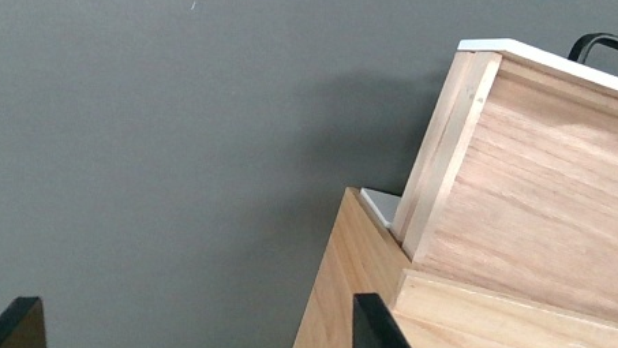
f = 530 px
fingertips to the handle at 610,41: 16.2 in
